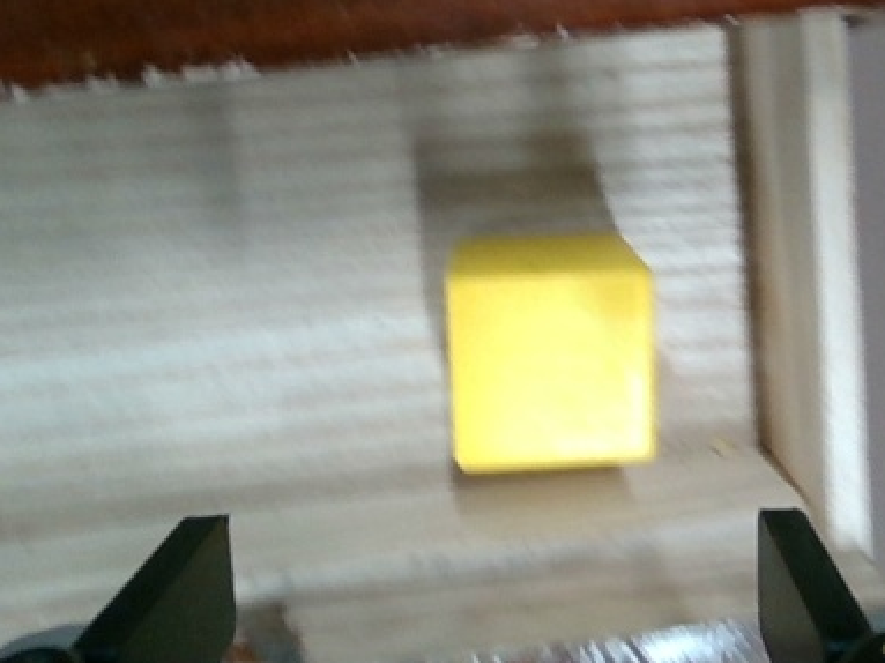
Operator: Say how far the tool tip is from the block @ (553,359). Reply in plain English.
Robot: Close to 5.5 centimetres.
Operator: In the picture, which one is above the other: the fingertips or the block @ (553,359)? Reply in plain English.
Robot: The block @ (553,359) appears above the fingertips in the picture.
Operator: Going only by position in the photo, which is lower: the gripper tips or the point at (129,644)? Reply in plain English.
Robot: The point at (129,644) is lower in the photo.
